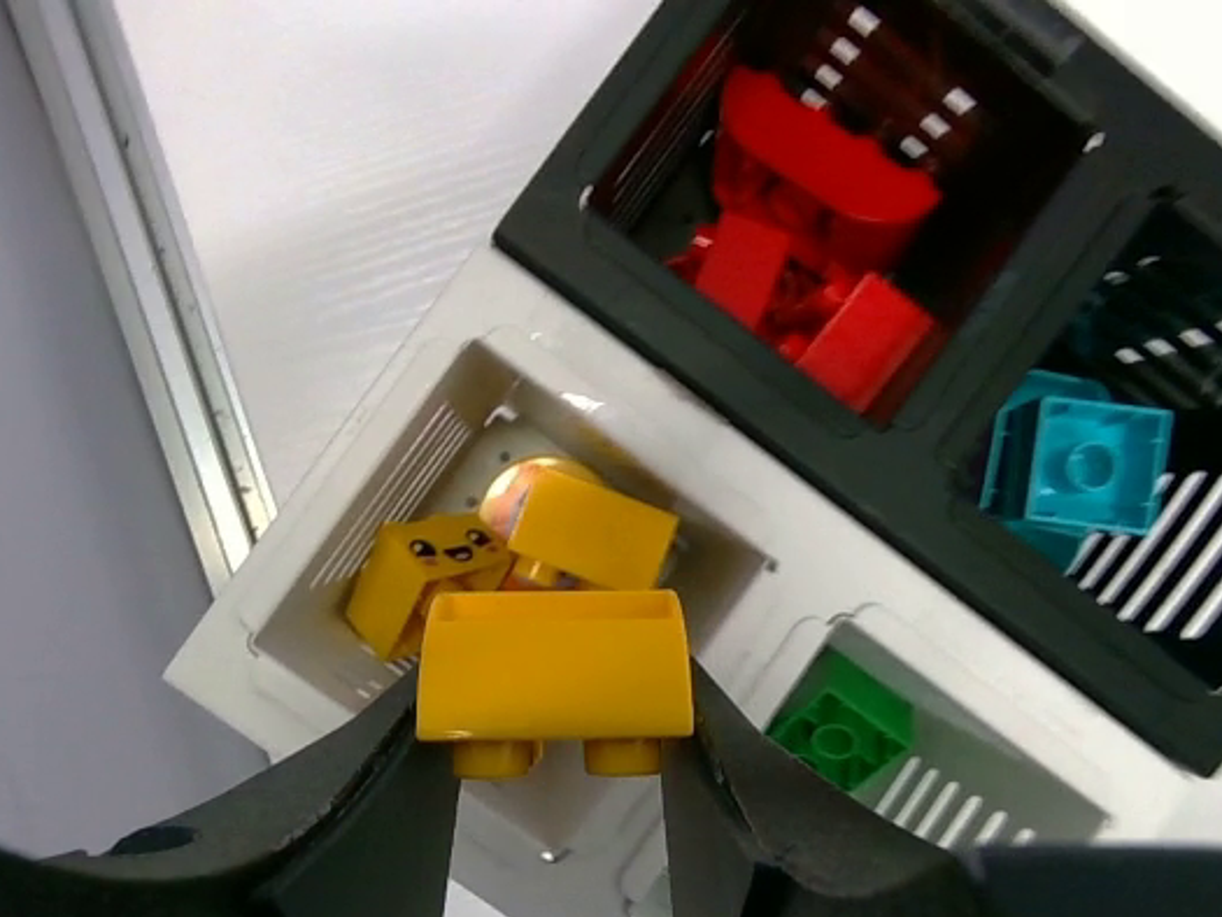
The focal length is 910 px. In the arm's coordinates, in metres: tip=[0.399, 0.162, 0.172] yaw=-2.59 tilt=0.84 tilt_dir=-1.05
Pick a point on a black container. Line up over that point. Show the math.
Black container: pixel (1102, 245)
Where the gripper would land: (563, 672)
Error right in the picture ≈ 0.107 m
Error up in the picture ≈ 0.082 m
Picture right, in the arm's axes = (cos(yaw), sin(yaw)) = (cos(-2.59), sin(-2.59)) = (-0.852, -0.524)
Picture up, in the arm's axes = (-sin(yaw), cos(yaw)) = (0.524, -0.852)
Move = error right × picture right + error up × picture up = 0.107 × (-0.852, -0.524) + 0.082 × (0.524, -0.852) = (-0.048, -0.126) m
Goal = tip + move = (0.399, 0.162) + (-0.048, -0.126) = (0.351, 0.036) m
Length of the move = √((-0.048)² + (-0.126)²) = 0.135 m
Lined up already (within 0.02 m)? 0.135 ≥ 0.02, so no
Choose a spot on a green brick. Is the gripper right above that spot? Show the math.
Green brick: pixel (843, 722)
Where the gripper would land: (563, 672)
Error right in the picture ≈ 0.080 m
Error up in the picture ≈ -0.032 m
Picture right, in the arm's axes = (cos(yaw), sin(yaw)) = (cos(-2.59), sin(-2.59)) = (-0.852, -0.524)
Picture up, in the arm's axes = (-sin(yaw), cos(yaw)) = (0.524, -0.852)
Move = error right × picture right + error up × picture up = 0.080 × (-0.852, -0.524) + (-0.032) × (0.524, -0.852) = (-0.085, -0.015) m
Goal = tip + move = (0.399, 0.162) + (-0.085, -0.015) = (0.314, 0.147) m
Length of the move = √((-0.085)² + (-0.015)²) = 0.086 m
Lined up (within 0.02 m)? 0.086 ≥ 0.02, so no
